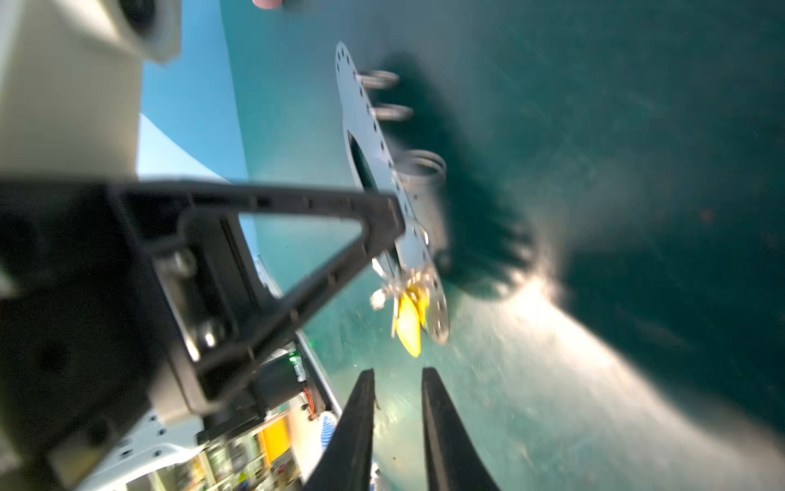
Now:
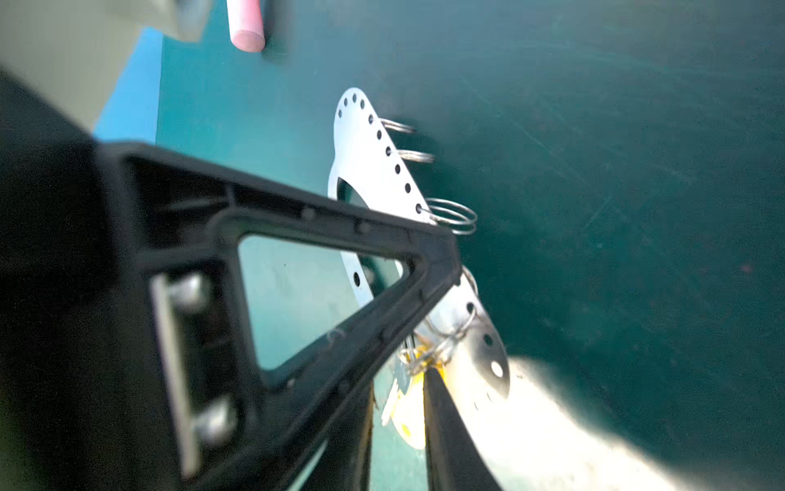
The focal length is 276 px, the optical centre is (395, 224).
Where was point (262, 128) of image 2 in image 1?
[300, 88]
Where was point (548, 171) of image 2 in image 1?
[515, 109]
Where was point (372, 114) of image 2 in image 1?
[354, 70]
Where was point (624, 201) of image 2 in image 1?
[585, 139]
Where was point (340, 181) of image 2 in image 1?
[350, 136]
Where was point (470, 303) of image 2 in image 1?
[423, 252]
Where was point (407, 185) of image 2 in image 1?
[381, 144]
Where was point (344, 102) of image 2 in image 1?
[338, 56]
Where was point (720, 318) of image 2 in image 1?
[668, 267]
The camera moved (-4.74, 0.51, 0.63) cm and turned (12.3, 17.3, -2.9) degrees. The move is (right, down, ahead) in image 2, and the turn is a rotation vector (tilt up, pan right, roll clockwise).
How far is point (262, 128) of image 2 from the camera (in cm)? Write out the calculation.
Match in image 1: (300, 88)
Lens distortion: small, but non-square pixels can throw off triangulation
Estimated depth ≈ 23.7 cm
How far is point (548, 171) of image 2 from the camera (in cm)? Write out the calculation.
Match in image 1: (515, 109)
Lens distortion: small, but non-square pixels can throw off triangulation
Estimated depth ≈ 10.7 cm
